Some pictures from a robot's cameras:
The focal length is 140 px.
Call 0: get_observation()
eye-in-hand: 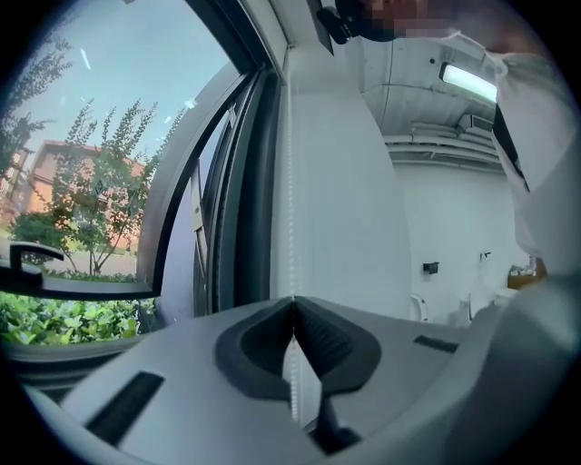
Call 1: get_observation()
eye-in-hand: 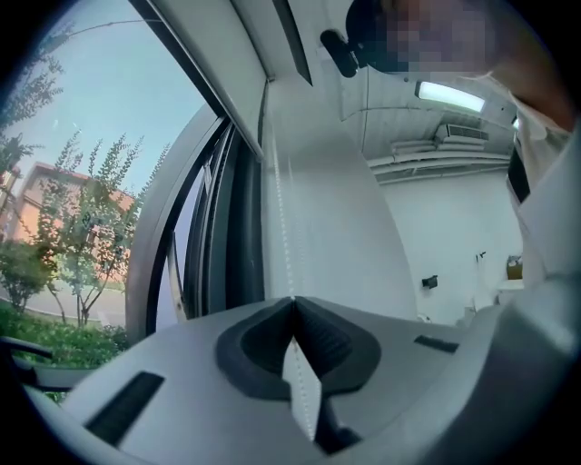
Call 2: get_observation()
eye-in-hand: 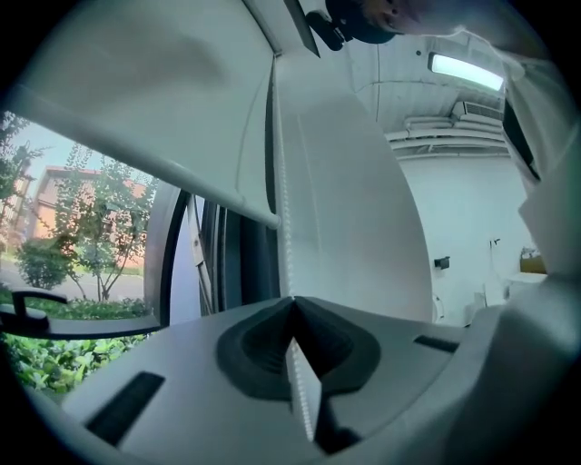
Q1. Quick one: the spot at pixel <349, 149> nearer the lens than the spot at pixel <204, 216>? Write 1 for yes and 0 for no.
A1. 1

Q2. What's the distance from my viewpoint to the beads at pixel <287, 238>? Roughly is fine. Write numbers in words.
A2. Twenty-three centimetres.

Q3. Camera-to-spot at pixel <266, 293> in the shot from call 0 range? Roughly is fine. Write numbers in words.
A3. Twenty-one centimetres.

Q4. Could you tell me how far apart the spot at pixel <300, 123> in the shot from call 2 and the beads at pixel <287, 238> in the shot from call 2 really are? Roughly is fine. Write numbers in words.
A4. Twenty-eight centimetres.

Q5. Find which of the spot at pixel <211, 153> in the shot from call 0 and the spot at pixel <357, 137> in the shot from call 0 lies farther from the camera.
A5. The spot at pixel <211, 153> in the shot from call 0.

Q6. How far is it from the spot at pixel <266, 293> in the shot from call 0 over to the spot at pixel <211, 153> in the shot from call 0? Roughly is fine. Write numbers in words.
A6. Thirty-six centimetres.

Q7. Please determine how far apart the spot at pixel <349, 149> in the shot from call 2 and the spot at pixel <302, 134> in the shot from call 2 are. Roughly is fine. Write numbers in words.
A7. Eleven centimetres.

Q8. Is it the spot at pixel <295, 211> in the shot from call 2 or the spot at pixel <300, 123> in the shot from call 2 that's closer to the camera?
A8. The spot at pixel <295, 211> in the shot from call 2.

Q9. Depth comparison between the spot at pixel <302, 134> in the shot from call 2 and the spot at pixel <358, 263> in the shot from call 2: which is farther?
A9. The spot at pixel <302, 134> in the shot from call 2.

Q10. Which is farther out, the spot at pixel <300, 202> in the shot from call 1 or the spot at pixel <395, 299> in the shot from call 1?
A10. The spot at pixel <300, 202> in the shot from call 1.

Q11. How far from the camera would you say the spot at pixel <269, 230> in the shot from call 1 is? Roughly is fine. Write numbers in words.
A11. Twenty-five centimetres.

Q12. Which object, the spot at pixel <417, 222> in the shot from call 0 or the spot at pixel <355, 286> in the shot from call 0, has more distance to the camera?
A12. The spot at pixel <417, 222> in the shot from call 0.

